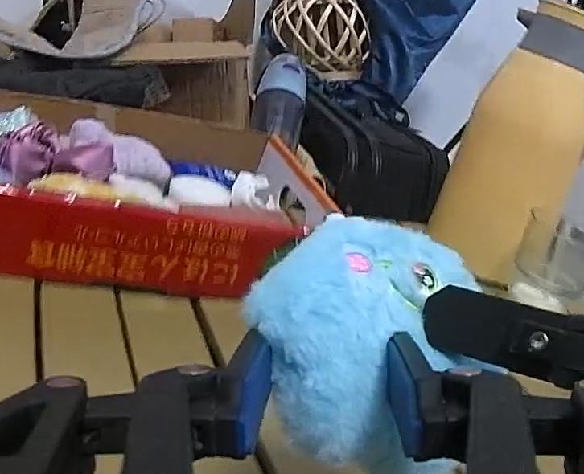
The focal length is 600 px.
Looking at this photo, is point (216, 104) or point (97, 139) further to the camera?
point (216, 104)

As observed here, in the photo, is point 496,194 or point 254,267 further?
point 496,194

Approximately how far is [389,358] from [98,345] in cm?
27.1

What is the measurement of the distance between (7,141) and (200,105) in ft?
1.114

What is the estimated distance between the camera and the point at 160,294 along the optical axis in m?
0.440

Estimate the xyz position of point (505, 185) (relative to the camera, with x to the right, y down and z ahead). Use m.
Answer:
(0.221, -0.052, 0.594)

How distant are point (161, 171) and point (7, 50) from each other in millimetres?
262

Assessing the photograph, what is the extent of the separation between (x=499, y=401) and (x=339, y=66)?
1009 mm

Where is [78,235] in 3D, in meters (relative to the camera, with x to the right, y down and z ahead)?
(-0.145, 0.001, 0.390)

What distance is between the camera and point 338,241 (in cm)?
16.4

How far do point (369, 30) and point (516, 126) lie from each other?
52.6cm

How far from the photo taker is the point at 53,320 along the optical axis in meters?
0.371

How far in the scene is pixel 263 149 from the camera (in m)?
0.646

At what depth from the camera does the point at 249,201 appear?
0.556 meters

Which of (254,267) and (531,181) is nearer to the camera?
(254,267)

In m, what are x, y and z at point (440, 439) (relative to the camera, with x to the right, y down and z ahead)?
(0.025, 0.036, 0.098)

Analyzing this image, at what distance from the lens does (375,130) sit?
966 mm

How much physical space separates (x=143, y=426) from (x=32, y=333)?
11.88 inches

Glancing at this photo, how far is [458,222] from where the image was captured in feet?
2.074

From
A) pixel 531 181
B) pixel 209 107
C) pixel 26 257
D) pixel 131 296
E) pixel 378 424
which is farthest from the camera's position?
pixel 209 107

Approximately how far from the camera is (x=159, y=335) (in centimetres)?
39.7

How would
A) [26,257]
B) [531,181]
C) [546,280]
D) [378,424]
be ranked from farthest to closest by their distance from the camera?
[531,181]
[546,280]
[26,257]
[378,424]

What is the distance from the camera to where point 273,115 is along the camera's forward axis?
2.594 ft
